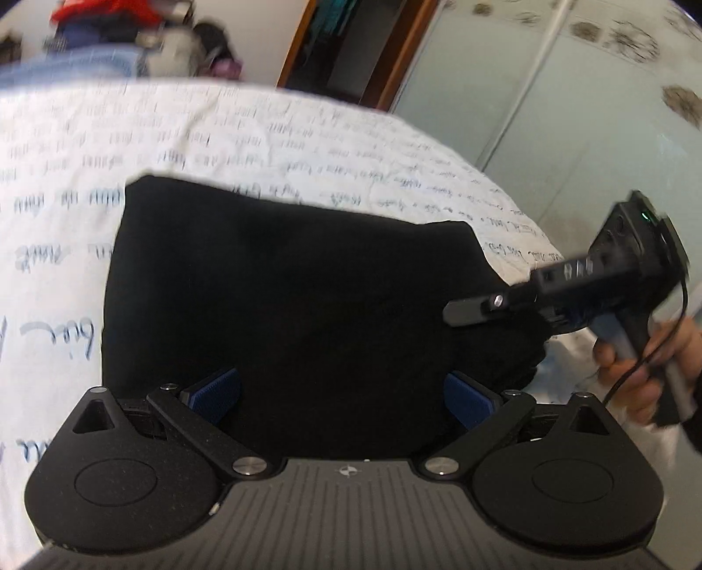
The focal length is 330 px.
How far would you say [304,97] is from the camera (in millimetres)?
596

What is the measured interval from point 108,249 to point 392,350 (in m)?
0.188

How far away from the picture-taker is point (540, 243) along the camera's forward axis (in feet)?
1.466

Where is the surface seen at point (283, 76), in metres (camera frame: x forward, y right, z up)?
(2.066, -0.492, 1.663)

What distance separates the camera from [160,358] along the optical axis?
0.133 metres

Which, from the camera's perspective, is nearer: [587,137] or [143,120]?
[143,120]

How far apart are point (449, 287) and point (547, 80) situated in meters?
0.905

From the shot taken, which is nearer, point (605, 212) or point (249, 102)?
point (249, 102)

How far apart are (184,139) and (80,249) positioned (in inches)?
8.09

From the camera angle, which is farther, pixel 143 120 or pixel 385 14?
pixel 385 14

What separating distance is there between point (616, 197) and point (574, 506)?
81.3 centimetres

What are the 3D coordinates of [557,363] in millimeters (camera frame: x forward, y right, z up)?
(248, 189, -63)

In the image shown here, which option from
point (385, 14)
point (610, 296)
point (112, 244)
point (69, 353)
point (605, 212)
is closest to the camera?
point (69, 353)

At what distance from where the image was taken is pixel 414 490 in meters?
0.053

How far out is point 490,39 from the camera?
0.832 meters

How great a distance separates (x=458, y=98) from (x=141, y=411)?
1.313 m

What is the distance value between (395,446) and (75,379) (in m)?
0.154

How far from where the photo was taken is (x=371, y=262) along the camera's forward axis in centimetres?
21.1

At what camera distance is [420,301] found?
0.676 ft

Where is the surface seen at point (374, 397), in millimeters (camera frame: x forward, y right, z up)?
(153, 13, -50)

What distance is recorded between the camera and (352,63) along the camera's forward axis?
317.6 cm

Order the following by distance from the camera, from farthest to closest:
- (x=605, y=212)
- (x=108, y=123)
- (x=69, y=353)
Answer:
(x=605, y=212), (x=108, y=123), (x=69, y=353)

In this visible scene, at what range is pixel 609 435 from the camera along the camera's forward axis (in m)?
0.060
